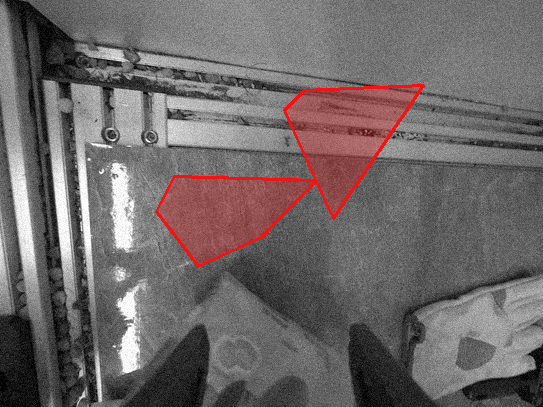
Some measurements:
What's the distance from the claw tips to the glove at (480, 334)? I'd put it at 35.1 cm.
